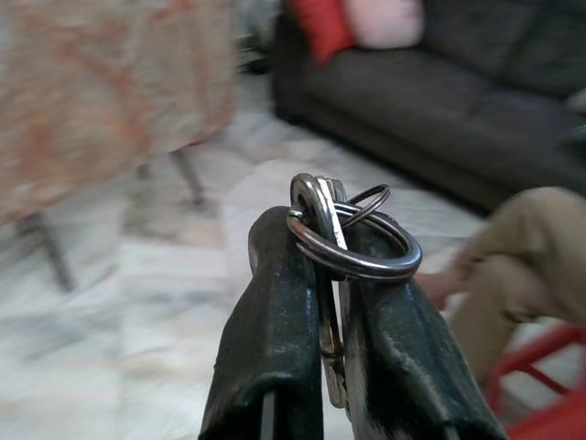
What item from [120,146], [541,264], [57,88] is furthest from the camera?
[120,146]

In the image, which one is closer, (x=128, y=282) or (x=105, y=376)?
(x=105, y=376)

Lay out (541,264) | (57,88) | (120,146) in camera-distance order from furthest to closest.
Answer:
(120,146)
(57,88)
(541,264)

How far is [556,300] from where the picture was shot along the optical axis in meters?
0.610

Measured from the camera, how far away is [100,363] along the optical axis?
84.9cm

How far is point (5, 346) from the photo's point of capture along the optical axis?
841 millimetres

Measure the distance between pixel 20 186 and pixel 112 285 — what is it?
33.5 cm

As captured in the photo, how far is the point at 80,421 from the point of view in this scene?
2.523 ft

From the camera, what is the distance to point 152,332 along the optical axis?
3.024 feet

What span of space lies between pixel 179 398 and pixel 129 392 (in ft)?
0.356

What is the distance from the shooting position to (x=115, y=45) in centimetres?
83.9

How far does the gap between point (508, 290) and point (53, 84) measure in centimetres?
97.7

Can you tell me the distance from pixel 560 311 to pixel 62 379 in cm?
99.5

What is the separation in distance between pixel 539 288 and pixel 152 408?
0.803 meters

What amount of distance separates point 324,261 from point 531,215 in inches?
26.35

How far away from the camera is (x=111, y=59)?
2.769ft

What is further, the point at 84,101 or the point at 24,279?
the point at 24,279

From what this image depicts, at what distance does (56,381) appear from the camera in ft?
2.653

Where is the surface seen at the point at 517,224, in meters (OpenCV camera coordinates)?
(0.382, 0.013, 0.634)

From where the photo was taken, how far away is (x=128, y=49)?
2.827 feet

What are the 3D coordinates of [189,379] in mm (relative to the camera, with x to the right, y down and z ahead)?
(-245, 376, 857)

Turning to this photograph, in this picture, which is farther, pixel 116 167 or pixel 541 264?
pixel 116 167

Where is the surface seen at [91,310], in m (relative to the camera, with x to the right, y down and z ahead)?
(-0.518, 0.237, 0.936)
